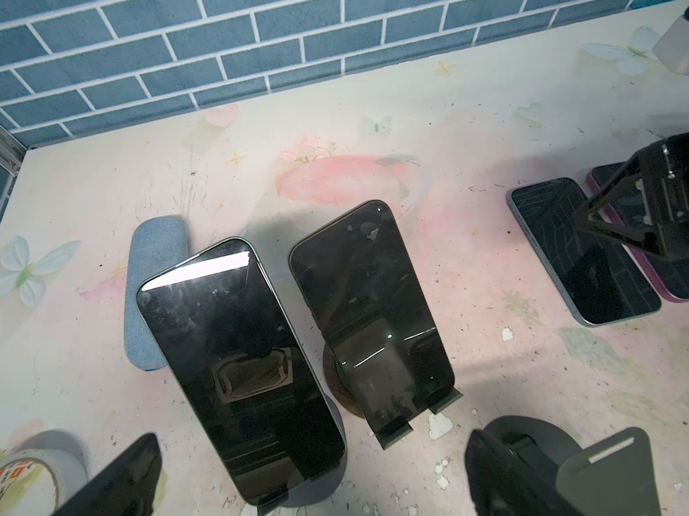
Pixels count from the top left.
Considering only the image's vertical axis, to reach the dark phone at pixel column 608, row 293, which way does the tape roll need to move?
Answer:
up
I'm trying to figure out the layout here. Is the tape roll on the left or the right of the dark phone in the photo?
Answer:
left
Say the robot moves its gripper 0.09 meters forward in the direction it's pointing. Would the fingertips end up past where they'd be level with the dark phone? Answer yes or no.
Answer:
no
